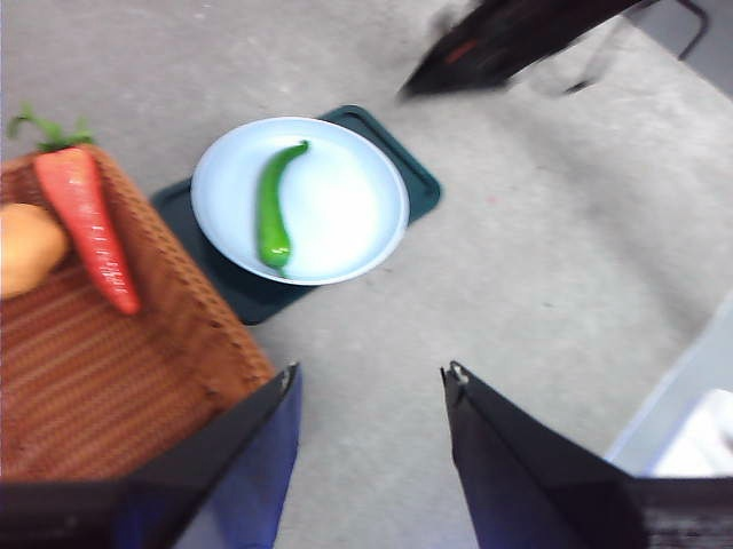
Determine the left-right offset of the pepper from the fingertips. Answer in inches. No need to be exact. 4 in to the left
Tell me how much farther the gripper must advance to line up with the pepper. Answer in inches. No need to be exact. 14 in
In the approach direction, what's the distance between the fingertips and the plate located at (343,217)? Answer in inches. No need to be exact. 15 in
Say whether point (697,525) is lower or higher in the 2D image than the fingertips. lower
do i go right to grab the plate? nope
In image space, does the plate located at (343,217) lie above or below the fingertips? above
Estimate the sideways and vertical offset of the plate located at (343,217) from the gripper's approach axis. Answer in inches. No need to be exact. 1 in to the left; 2 in down
